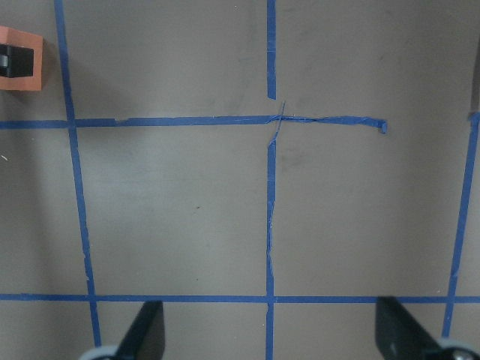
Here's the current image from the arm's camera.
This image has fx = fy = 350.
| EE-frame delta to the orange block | left by 24.7 cm / up by 18.3 cm / forward by 20.7 cm |
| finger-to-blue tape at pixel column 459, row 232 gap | 38.1 cm |
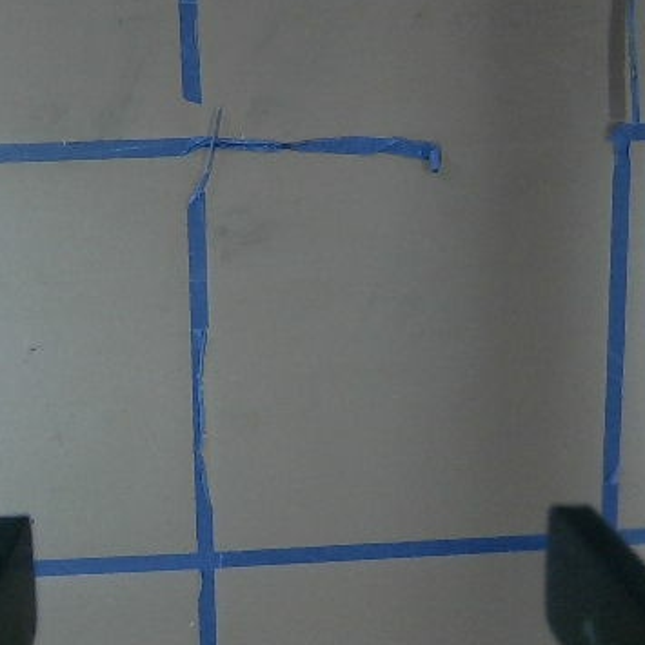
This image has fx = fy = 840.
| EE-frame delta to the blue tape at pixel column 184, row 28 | left by 3.5 cm / up by 13.2 cm / forward by 30.3 cm |
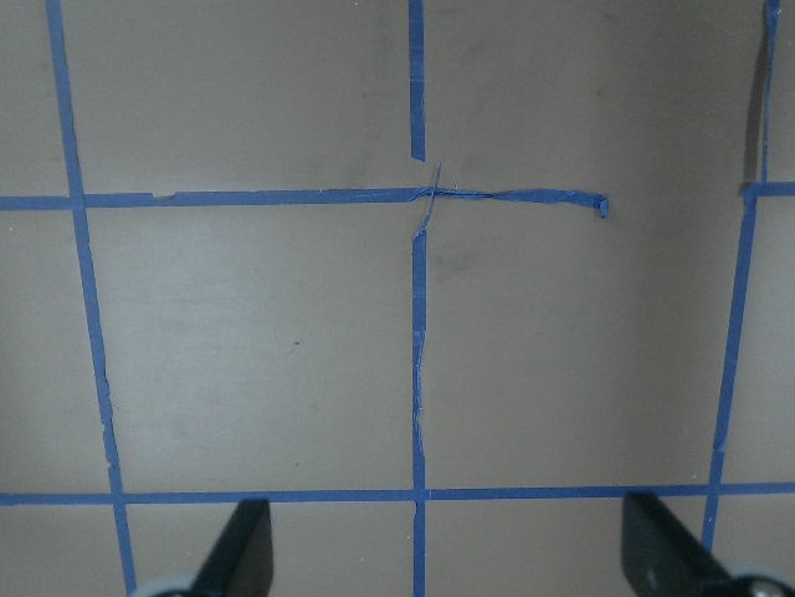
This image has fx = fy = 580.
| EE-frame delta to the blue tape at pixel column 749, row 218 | right by 23.7 cm / up by 9.0 cm / forward by 26.7 cm |
